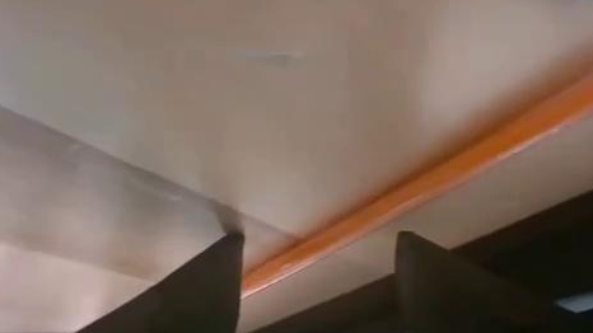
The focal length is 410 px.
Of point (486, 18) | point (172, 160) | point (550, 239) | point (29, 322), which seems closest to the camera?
point (486, 18)

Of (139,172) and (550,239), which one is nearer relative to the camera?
(139,172)

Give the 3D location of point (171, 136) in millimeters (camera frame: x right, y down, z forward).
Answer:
(-25, -6, 81)

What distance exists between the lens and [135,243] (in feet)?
0.364

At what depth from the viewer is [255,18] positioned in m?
0.063

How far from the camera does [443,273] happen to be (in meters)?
0.082

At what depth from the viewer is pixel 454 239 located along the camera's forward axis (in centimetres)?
12.3

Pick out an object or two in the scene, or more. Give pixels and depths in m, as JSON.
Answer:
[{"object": "orange strip", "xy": [452, 168], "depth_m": 0.094}]

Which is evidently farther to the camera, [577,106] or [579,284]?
[579,284]

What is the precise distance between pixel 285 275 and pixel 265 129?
0.057 meters

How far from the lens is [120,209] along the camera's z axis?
3.86 inches

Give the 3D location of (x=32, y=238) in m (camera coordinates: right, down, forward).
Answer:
(-0.069, 0.019, 0.104)

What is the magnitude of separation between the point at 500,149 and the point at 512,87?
1.6 cm

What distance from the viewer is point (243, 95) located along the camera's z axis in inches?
2.95

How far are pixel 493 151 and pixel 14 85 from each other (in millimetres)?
92

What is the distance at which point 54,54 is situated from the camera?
0.064 metres

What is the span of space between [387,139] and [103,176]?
0.061m

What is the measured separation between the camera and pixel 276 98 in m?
0.076
